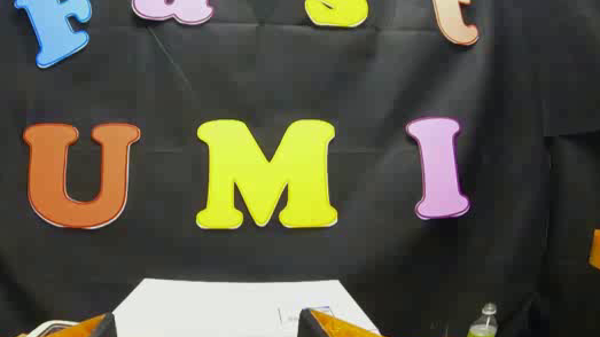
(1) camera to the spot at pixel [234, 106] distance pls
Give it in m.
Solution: Approximately 0.843 metres.
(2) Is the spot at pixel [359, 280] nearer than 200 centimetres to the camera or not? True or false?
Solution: True
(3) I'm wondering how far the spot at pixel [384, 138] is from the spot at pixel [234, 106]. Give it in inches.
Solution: About 15.2 inches apart.
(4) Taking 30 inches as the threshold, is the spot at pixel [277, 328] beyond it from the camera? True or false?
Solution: False
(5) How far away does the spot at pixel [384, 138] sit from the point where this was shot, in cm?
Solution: I'd say 91.8 centimetres.
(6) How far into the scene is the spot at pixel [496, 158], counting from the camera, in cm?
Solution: I'd say 93.4 centimetres.
